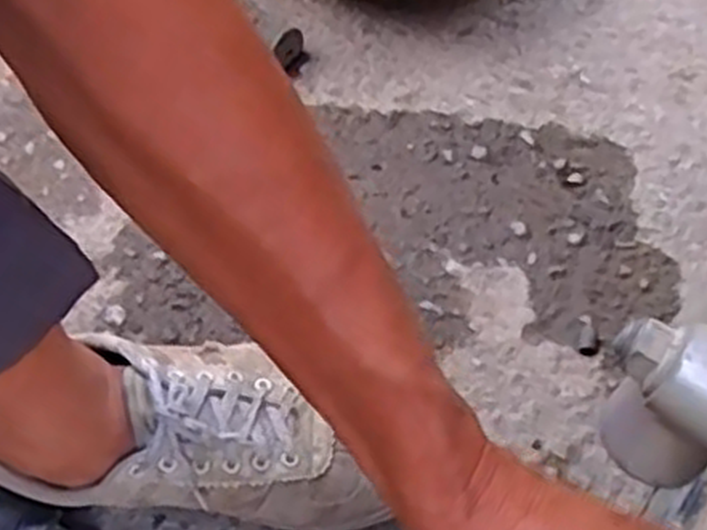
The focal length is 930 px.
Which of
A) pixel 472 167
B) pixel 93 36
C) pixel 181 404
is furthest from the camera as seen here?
pixel 472 167

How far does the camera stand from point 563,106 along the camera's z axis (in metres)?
0.698

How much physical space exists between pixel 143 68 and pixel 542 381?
36.4 cm

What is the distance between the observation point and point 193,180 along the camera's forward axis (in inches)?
12.06

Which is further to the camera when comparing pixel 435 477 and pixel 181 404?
pixel 181 404

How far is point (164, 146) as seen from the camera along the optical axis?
0.304 metres

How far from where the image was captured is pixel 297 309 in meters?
0.321

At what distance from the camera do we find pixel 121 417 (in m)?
0.478

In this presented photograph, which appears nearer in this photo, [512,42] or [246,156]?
[246,156]

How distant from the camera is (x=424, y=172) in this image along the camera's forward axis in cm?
67.2

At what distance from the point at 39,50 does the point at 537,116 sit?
1.507 ft

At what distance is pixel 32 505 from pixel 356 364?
10.61 inches

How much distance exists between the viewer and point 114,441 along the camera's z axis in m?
0.473

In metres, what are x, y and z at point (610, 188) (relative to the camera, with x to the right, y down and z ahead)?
(0.180, -0.054, 0.655)

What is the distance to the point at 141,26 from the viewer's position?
29.3 cm

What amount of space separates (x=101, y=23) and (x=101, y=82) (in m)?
0.019

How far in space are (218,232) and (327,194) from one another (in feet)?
0.130

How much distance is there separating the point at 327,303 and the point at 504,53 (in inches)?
18.31

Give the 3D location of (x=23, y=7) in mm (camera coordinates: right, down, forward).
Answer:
(-105, -82, 293)

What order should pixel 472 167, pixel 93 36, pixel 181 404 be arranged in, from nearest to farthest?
pixel 93 36
pixel 181 404
pixel 472 167

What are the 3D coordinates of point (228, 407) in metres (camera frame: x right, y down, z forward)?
(-0.068, 0.077, 0.508)

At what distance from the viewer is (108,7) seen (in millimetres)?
291

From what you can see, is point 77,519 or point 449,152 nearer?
point 77,519
